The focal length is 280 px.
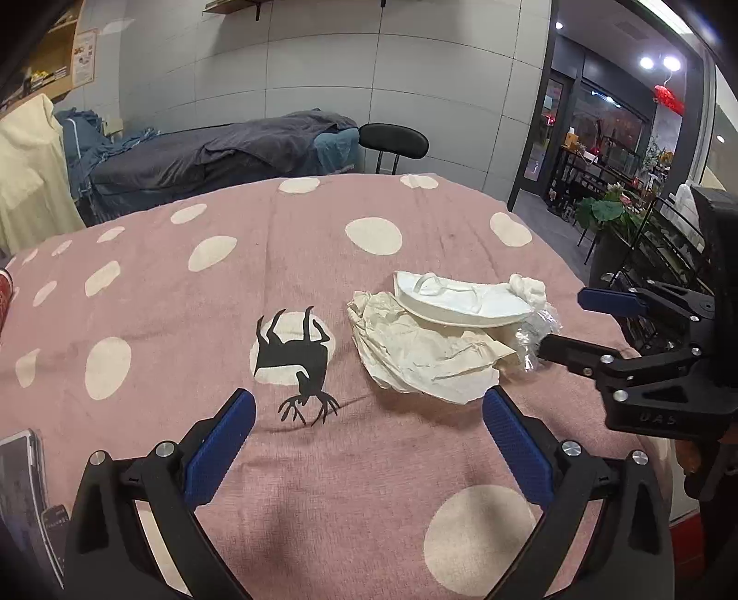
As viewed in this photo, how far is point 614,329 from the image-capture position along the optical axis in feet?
0.760

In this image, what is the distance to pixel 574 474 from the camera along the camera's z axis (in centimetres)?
5.1

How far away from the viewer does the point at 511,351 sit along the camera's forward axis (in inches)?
7.63

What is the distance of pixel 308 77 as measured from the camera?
3.377 ft

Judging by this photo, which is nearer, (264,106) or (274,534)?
(274,534)

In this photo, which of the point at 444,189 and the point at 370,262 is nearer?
the point at 370,262

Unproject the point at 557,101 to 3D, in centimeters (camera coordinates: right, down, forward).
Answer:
(274.2, -305.9, 258.0)

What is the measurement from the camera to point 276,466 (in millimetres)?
142

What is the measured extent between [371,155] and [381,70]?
439 millimetres

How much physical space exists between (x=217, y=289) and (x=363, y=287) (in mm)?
149

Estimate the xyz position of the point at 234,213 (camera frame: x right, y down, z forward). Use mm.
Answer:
(-201, -142, 366)

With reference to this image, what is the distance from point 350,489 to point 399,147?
1.213m

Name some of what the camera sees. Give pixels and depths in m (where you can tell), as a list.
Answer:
- white face mask (456, 300): 0.236 m
- pink polka-dot tablecloth (222, 295): 0.250 m
- black chair (391, 139): 1.046 m
- white tissue wad (528, 285): 0.257 m
- phone (23, 479)
- crinkled clear plastic wrapper (537, 330)

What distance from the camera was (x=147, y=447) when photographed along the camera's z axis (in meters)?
0.138

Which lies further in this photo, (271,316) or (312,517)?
(271,316)

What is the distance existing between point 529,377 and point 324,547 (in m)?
0.204

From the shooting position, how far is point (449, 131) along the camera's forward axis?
1.071 metres

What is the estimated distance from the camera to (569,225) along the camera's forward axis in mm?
3002
